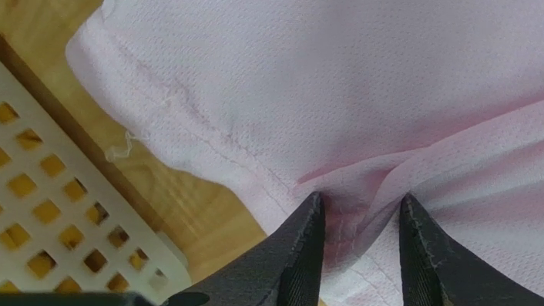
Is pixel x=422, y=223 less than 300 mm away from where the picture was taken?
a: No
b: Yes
b
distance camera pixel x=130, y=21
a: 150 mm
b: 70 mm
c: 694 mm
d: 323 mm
a
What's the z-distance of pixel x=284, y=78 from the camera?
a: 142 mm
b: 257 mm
a
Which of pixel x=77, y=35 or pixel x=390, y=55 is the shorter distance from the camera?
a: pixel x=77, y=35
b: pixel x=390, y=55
b
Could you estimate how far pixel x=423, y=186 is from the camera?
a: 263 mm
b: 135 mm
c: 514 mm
b
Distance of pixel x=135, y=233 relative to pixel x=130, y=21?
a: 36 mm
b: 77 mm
b
